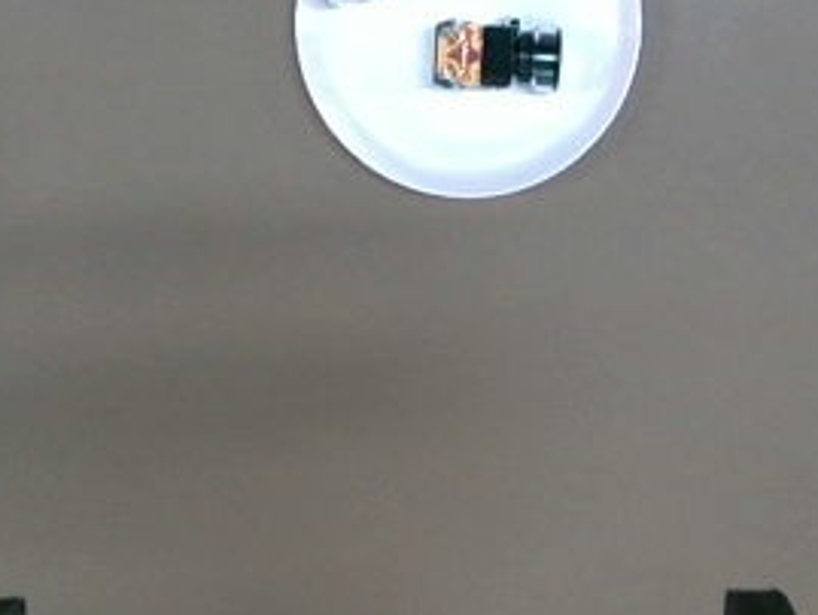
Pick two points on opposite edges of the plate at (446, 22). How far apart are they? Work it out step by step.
True size ≈ 18.4 cm
Edges: (296, 22), (640, 22)
Size in pixels = 640 − 296 = 344 px
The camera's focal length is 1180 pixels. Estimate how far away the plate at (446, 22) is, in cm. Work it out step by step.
Depth = focal length × true size ÷ size in pixels = 1180 × 18.4 ÷ 344 = 63.1 cm
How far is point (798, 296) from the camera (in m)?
0.66
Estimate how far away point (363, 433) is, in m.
0.68
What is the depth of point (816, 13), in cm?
63.9
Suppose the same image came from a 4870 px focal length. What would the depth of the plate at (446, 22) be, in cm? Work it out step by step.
Depth = focal length × true size ÷ size in pixels = 4870 × 18.4 ÷ 344 = 260.5 cm
